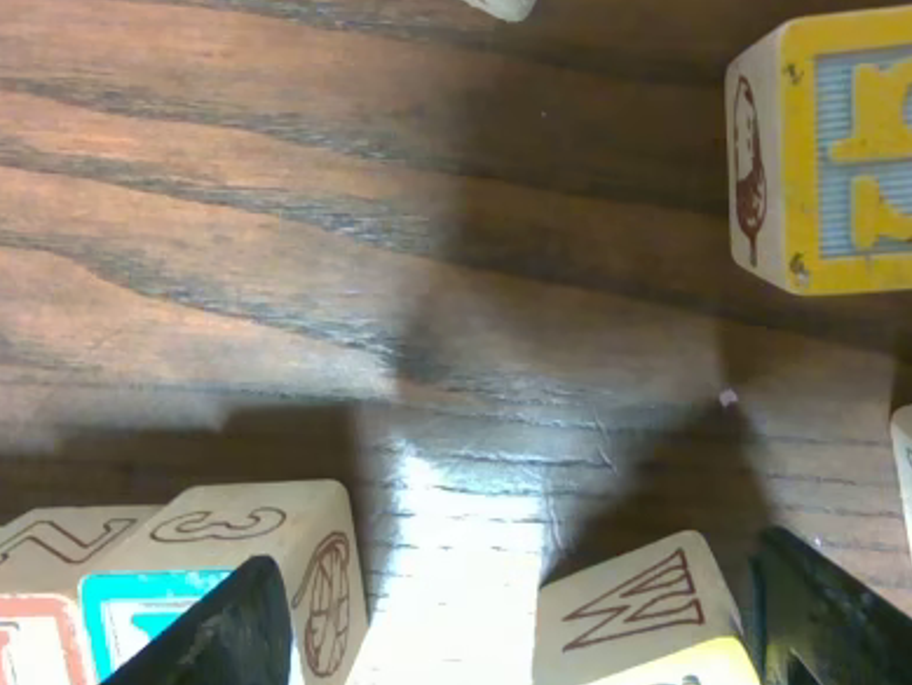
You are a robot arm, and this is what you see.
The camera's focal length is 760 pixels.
Before approaching the cube located at x=896, y=104, the arm must first move 4.3 centimetres right and 6.0 centimetres up.
In the pointing direction, the distance still to close between the jaws and the cube located at x=896, y=104 is 1.2 centimetres.
